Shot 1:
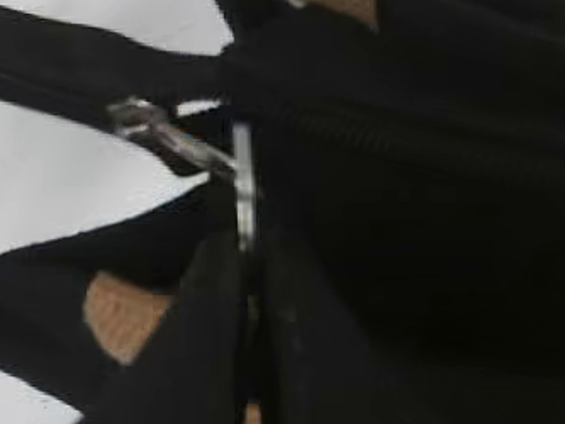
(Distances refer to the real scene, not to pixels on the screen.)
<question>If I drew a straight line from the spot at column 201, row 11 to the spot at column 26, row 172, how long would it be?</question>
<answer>105 mm</answer>
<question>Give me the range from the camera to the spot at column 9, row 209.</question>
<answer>364 mm</answer>
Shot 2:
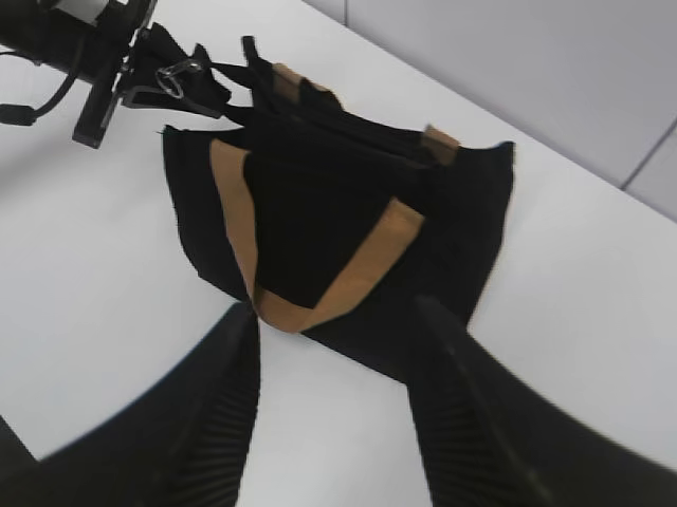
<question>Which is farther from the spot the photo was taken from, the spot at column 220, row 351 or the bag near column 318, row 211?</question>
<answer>the bag near column 318, row 211</answer>
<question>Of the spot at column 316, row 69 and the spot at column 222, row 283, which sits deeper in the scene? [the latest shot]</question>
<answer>the spot at column 316, row 69</answer>
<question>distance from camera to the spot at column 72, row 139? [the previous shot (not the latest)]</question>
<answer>363 mm</answer>
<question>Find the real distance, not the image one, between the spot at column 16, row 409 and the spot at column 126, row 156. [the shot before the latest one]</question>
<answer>110 mm</answer>
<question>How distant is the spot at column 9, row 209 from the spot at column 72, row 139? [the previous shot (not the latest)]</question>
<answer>41 mm</answer>
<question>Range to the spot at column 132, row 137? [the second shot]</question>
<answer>581 mm</answer>
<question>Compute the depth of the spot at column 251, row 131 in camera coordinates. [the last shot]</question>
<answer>356 mm</answer>
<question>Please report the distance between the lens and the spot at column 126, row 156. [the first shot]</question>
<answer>353 mm</answer>
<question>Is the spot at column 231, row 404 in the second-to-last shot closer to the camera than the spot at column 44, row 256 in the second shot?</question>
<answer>yes</answer>
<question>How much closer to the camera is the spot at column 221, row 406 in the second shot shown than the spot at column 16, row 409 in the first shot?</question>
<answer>258 mm</answer>
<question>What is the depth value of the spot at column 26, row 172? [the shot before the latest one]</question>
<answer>366 mm</answer>
